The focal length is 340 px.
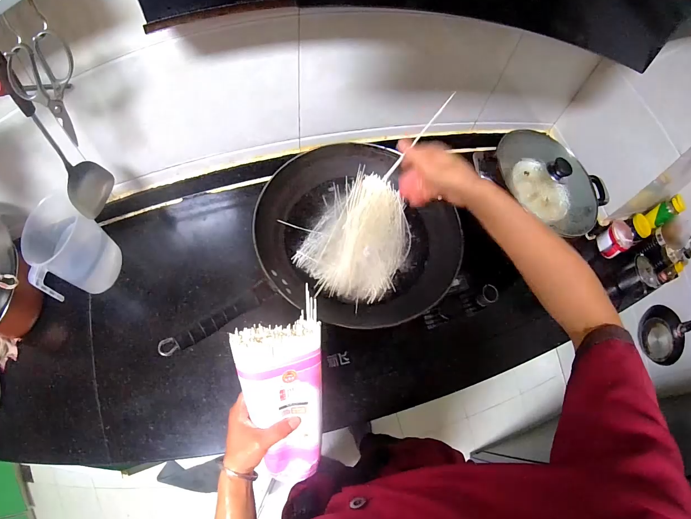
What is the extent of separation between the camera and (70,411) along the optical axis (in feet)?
1.642

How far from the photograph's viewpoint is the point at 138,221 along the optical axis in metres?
0.699

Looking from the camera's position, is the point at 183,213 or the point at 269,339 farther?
the point at 183,213

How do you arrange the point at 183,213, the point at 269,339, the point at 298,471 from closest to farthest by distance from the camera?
the point at 269,339 → the point at 298,471 → the point at 183,213

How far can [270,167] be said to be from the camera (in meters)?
0.745

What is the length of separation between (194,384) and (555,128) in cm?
114.8

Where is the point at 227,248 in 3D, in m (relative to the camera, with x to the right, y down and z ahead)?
(-0.255, -0.026, 0.713)

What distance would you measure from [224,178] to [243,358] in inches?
20.35

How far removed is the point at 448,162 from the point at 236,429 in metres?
0.403

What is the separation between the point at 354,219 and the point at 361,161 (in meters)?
0.119

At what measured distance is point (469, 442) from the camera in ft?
4.063

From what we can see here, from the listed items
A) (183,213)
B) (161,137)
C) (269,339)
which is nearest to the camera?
(269,339)

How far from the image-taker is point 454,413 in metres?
1.297

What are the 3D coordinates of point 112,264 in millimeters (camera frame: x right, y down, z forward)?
(-508, 5, 624)

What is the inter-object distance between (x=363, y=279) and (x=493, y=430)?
1.131 metres

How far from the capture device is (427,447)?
532 mm

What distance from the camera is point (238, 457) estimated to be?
0.341 meters

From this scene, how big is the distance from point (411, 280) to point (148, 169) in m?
0.579

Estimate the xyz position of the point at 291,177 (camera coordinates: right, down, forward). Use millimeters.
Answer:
(-98, -150, 611)

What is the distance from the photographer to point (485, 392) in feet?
4.270

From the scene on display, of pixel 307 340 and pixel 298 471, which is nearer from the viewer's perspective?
pixel 307 340

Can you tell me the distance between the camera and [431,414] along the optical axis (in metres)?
1.323
